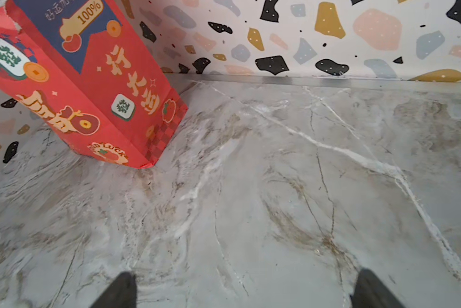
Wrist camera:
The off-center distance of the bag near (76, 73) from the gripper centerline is 198 mm to the left.
